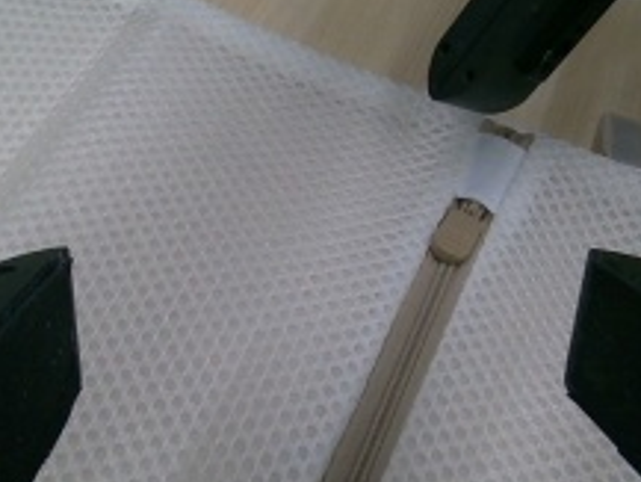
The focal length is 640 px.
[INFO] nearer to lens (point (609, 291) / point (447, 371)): point (609, 291)
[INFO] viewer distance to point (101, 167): 0.175m
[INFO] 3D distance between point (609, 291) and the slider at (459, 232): 0.092m
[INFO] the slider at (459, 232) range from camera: 0.182m
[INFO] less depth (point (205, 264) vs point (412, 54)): point (205, 264)
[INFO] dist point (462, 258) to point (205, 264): 0.070m
